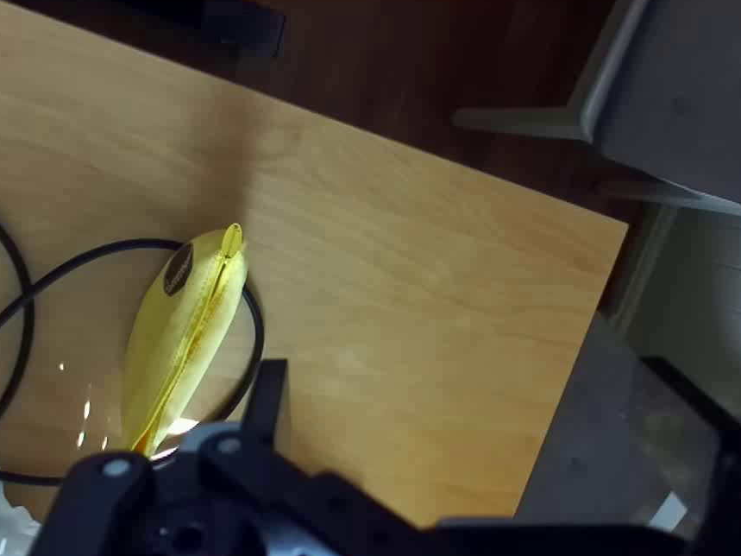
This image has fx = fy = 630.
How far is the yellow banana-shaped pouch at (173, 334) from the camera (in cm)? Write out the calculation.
Actual span ≈ 7.7 cm
Edge pixels: (135, 314), (214, 356)
Span in pixels = √((214 - 135)² + (356 - 314)²) = 89 px
Depth = focal length · actual span / span in pixels = 630 · 7.7 / 89 = 54.5 cm
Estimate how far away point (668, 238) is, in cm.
143.2
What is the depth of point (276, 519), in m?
0.092
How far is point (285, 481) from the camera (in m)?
0.100
